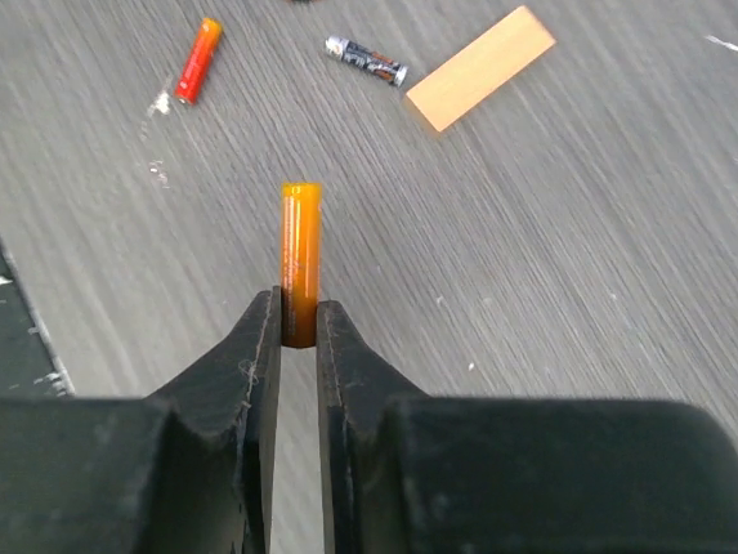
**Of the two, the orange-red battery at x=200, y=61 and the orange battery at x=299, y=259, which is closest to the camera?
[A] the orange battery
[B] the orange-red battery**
[A]

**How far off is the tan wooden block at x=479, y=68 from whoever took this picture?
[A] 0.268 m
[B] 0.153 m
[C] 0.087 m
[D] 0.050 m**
[A]

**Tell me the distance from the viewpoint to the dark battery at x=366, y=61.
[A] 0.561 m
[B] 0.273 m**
[B]

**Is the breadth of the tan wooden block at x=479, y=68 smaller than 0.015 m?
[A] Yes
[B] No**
[B]

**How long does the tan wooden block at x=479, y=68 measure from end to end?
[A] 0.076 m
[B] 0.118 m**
[A]

